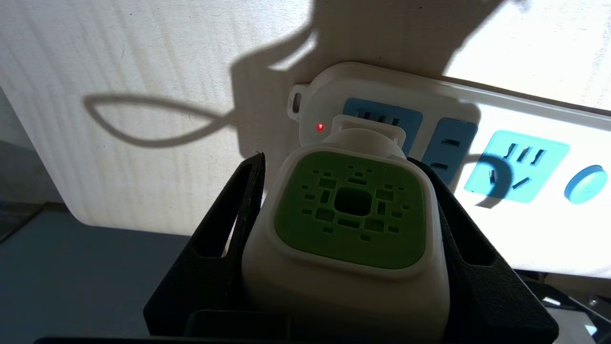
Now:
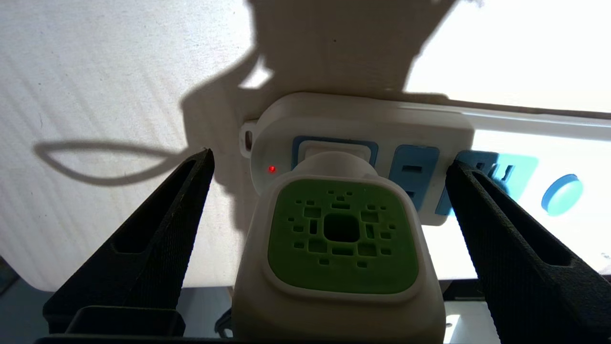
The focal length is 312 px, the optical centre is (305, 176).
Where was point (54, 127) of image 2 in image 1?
[133, 59]
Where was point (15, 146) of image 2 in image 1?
[90, 74]
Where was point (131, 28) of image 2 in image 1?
out of view
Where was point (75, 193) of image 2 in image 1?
[131, 131]
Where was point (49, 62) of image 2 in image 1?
out of view
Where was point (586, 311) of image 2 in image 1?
on the gripper
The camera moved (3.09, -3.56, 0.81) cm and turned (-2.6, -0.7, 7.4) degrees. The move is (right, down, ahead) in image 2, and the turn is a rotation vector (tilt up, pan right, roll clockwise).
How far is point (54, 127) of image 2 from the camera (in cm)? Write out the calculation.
Same point in image 1: (133, 59)
Lens distortion: small
Without the rotation = (133, 59) rotated by (2.6, 0.7, -7.4) degrees = (120, 67)
Shift in x = 120 - 54 = 66 px
Pixels from centre = 120 - 305 = -185 px
Depth = (focal length * move right - pixels from centre * move ahead) / shift = (312 * 3.09 - (-185) * 0.81) / 66 = (964.08 - (-149.85)) / 66 = 1113.93 / 66 = 16.9 cm
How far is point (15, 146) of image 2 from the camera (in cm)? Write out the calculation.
Same point in image 1: (90, 74)
Lens distortion: small
Without the rotation = (90, 74) rotated by (2.6, 0.7, -7.4) degrees = (80, 88)
Shift in x = 80 - 15 = 65 px
Pixels from centre = 80 - 305 = -225 px
Depth = (focal length * move right - pixels from centre * move ahead) / shift = (312 * 3.09 - (-225) * 0.81) / 65 = (964.08 - (-182.25)) / 65 = 1146.33 / 65 = 17.6 cm
